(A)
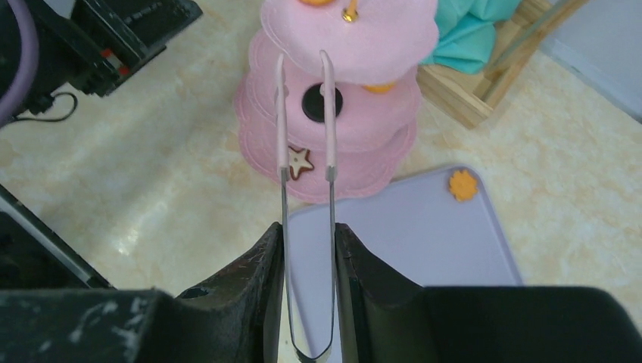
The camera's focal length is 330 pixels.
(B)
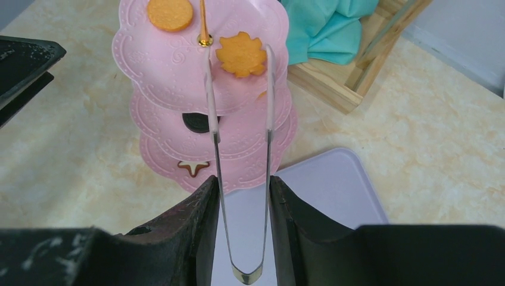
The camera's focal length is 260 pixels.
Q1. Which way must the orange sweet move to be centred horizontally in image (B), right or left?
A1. Right.

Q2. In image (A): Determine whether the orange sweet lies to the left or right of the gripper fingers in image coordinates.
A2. Right.

